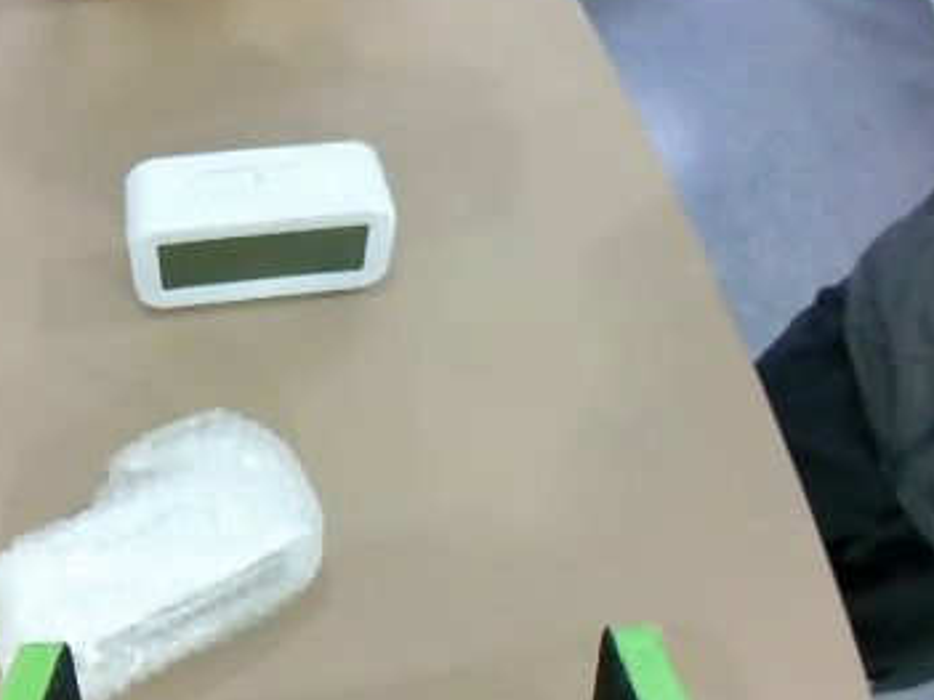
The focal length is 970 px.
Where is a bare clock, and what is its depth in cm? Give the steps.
Pixel: (262, 227)
Edge pixels: (125, 236), (396, 213)
Apparent size = sqrt((396 - 125)**2 + (236 - 213)**2) = 272 px
Real size ~ 13.5 cm
Distance = focal length * real size / apparent size = 970 * 13.5 / 272 = 48.1 cm
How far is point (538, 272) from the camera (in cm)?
55.2
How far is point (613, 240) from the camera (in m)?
0.567
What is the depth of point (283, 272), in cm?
51.0
